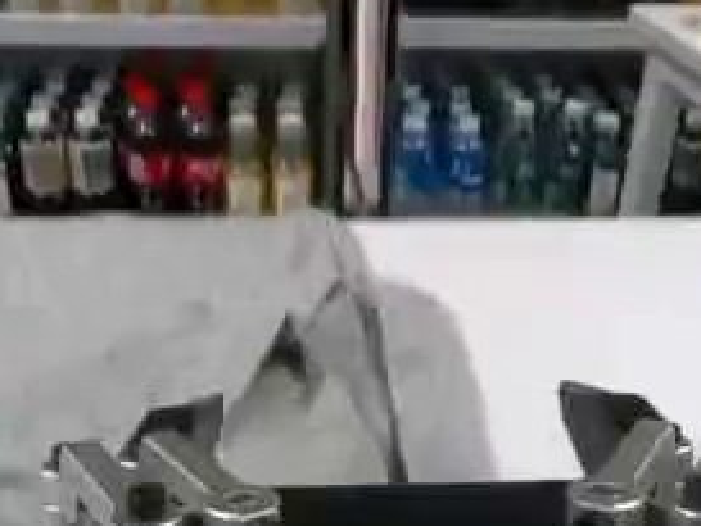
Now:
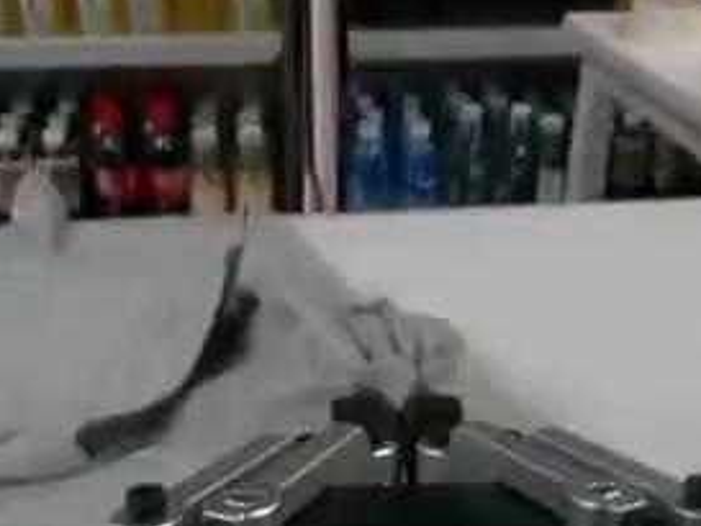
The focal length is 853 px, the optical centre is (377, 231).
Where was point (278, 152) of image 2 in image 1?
[318, 143]
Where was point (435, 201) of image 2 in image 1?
[482, 201]
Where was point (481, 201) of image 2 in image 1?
[533, 203]
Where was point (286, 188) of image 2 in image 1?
[325, 180]
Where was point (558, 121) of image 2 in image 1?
[615, 119]
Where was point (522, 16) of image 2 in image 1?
[583, 6]
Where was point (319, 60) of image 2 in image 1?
[365, 46]
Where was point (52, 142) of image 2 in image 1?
[85, 124]
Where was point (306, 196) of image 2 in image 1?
[346, 189]
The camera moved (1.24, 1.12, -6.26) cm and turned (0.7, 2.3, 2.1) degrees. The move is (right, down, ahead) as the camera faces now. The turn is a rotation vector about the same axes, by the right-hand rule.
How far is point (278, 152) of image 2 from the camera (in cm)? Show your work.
Same point in image 1: (318, 143)
Lens distortion: small
Corrected for the turn = (318, 143) rotated by (-0.7, -2.3, -2.1) degrees = (281, 156)
Shift in y = 156 − 152 = 4 px, too small to triangulate
Estimated depth ≈ 133.7 cm
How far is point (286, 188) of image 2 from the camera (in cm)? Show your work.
Same point in image 1: (325, 180)
Lens distortion: small
Corrected for the turn = (325, 180) rotated by (-0.7, -2.3, -2.1) degrees = (289, 193)
Shift in y = 193 − 188 = 5 px, too small to triangulate
Estimated depth ≈ 130.4 cm
